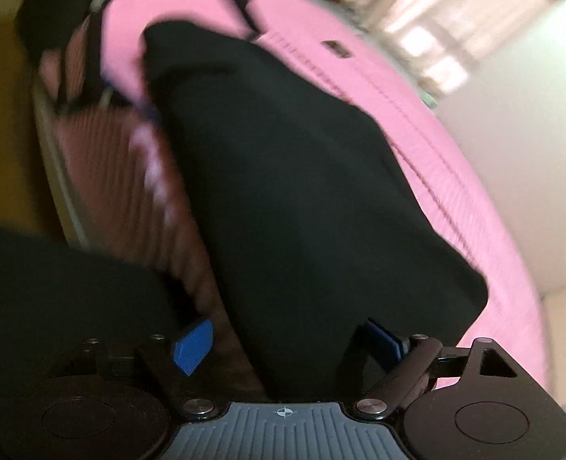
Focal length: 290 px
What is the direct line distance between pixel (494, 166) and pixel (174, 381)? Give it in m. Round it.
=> 1.51
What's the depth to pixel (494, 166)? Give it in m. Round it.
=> 1.10
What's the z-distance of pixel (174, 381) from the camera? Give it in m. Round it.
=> 0.06
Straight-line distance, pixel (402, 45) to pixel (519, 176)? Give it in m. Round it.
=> 1.18
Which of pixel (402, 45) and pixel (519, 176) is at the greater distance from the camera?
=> pixel (402, 45)
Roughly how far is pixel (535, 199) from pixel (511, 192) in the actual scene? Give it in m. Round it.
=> 0.13
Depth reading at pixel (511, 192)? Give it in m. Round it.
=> 1.08
